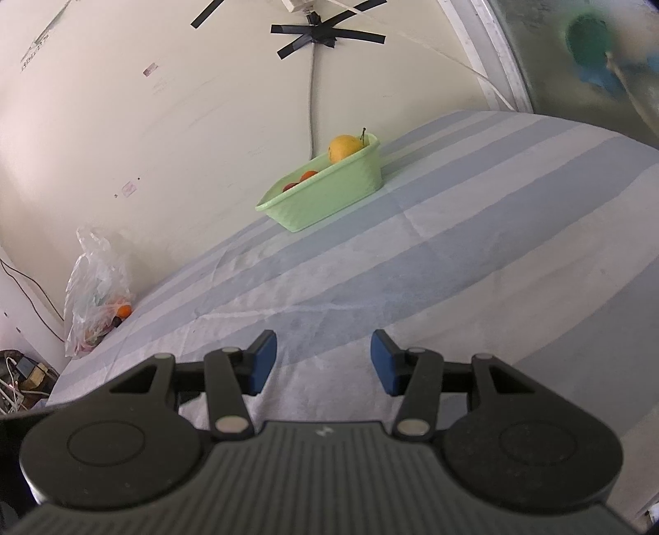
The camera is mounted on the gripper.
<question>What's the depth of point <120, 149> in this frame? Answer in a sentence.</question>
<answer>Relative to the camera, point <120, 149> sits at a depth of 505 millimeters.</answer>
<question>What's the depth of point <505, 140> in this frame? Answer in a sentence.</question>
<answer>Relative to the camera, point <505, 140> sits at a depth of 277 millimeters.</answer>
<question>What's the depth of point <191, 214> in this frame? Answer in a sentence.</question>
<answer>Relative to the camera, point <191, 214> sits at a depth of 592 millimeters.</answer>
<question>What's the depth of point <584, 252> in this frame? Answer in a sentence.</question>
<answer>Relative to the camera, point <584, 252> sits at a depth of 126 millimeters.</answer>
